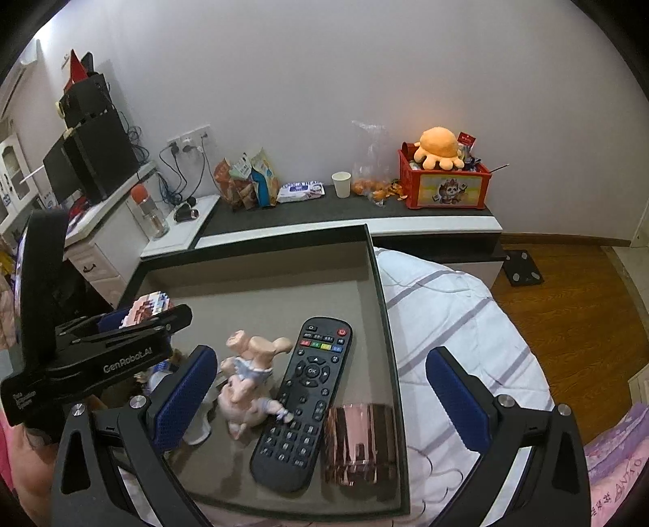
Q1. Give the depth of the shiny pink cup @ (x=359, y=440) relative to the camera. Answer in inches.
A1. 4.9 inches

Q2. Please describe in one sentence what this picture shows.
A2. A two-jawed gripper is positioned over a black-rimmed tray containing a remote control, small figurines and a shiny cylindrical object, with a bed and a cluttered counter in the room behind it.

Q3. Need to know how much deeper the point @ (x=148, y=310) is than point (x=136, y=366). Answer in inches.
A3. 2.8 inches

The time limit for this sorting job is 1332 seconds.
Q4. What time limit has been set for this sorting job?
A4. 1332 seconds

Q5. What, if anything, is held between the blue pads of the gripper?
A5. Nothing

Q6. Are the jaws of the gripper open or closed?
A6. The jaws of the gripper are open.

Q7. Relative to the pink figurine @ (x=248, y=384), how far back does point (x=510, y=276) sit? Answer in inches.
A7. 35.0 inches

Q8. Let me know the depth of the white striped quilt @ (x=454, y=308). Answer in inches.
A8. 8.6 inches

